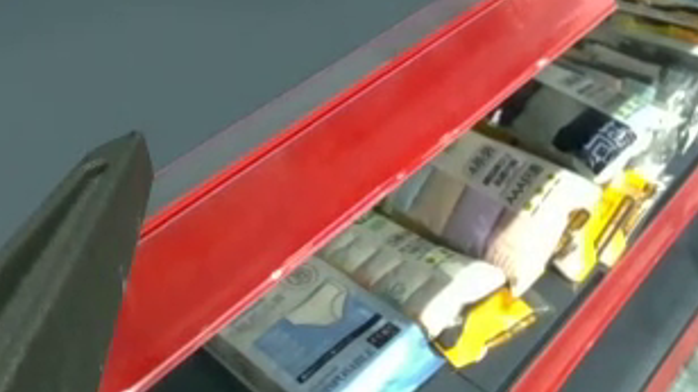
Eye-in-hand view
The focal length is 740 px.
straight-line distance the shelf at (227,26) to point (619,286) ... 58.9 centimetres
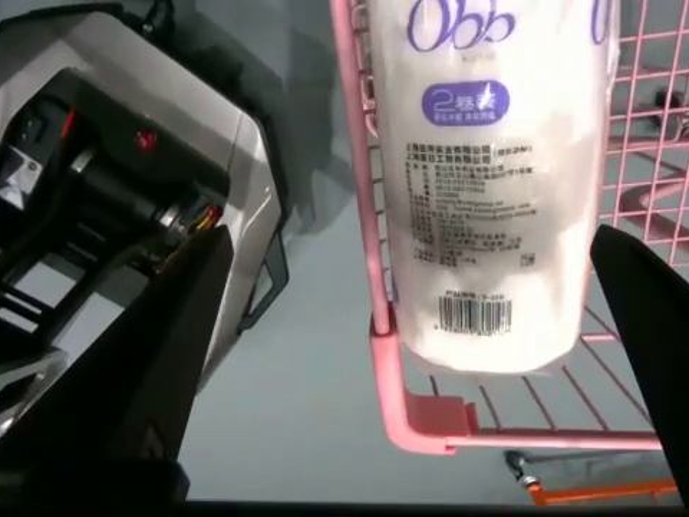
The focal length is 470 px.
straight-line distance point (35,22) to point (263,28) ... 33.5 centimetres
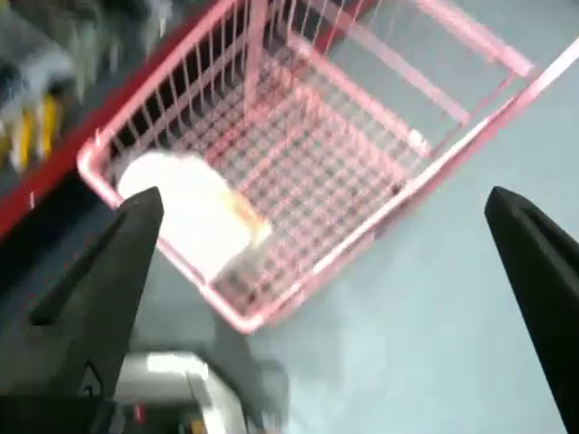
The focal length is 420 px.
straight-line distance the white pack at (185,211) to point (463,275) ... 96.0 centimetres
